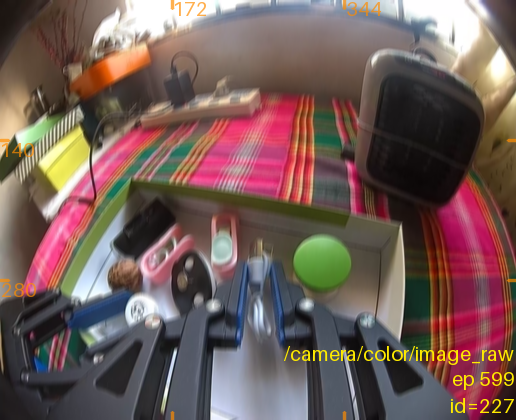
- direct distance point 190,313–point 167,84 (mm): 389
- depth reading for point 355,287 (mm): 117
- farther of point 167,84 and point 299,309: point 167,84
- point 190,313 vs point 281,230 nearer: point 190,313
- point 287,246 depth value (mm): 144
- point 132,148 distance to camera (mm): 302
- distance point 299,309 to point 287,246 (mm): 71
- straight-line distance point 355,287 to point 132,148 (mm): 391
